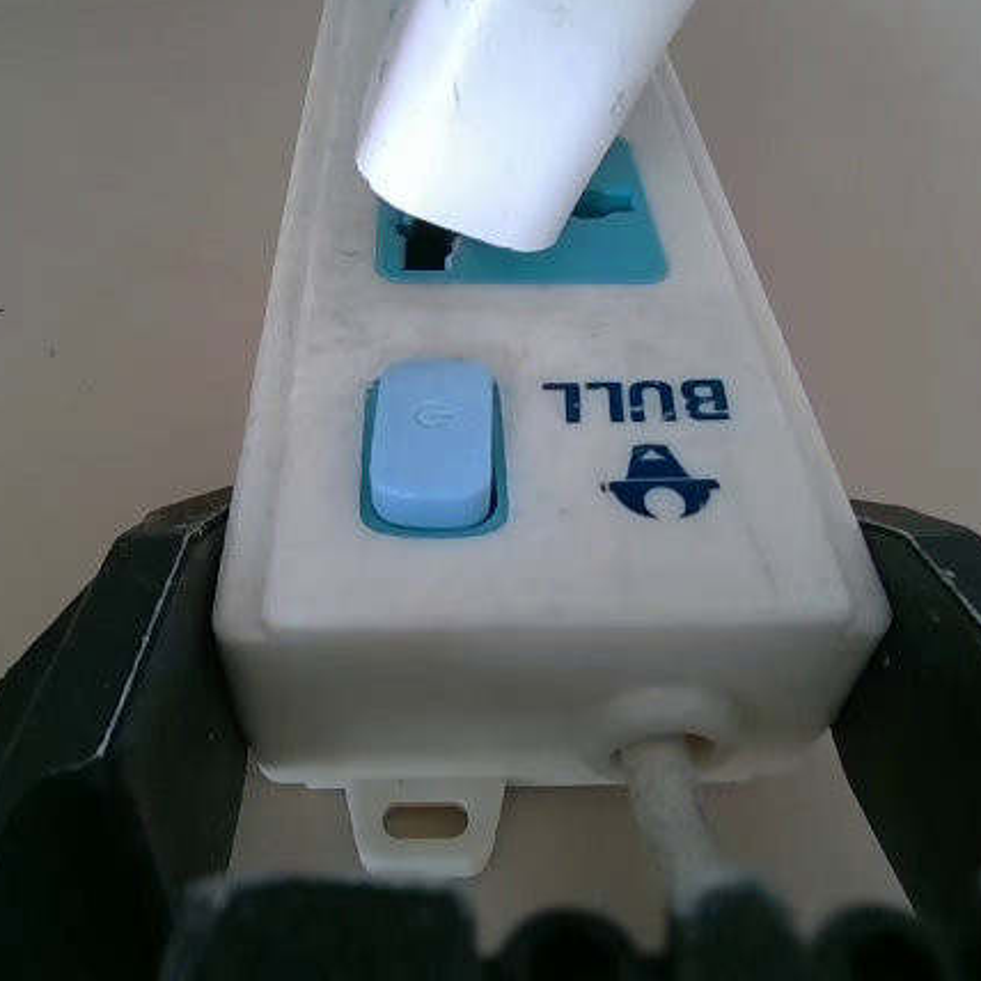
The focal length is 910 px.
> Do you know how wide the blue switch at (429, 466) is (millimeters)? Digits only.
10
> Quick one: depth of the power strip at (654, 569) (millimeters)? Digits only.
73
